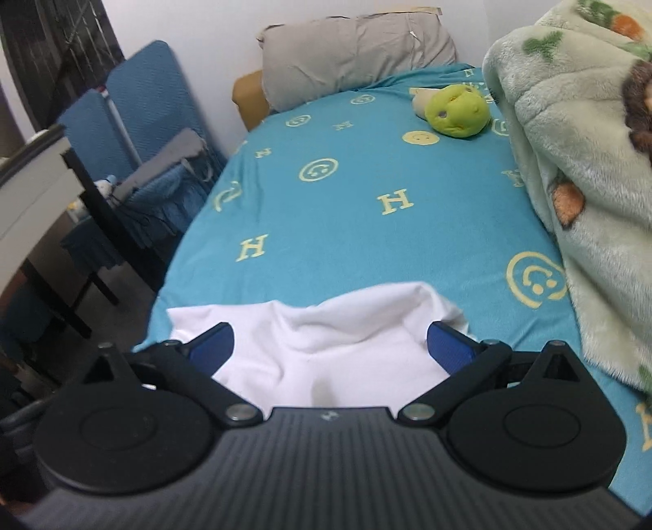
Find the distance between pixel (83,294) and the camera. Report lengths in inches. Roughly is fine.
55 in.
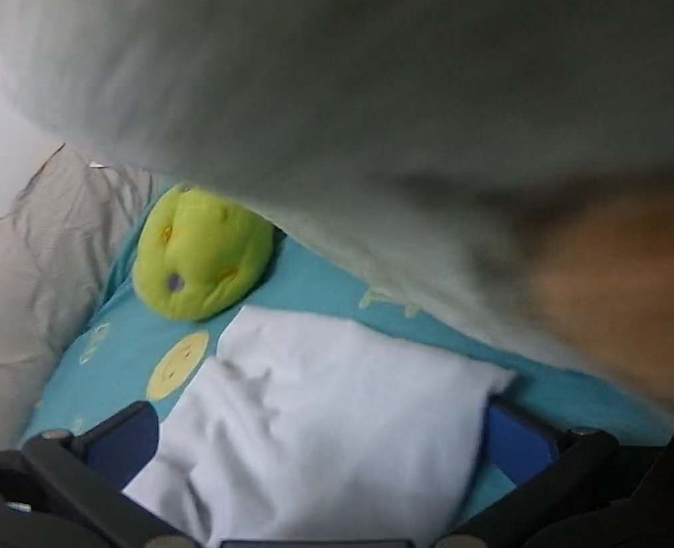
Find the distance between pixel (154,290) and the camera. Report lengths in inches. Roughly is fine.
17 in.
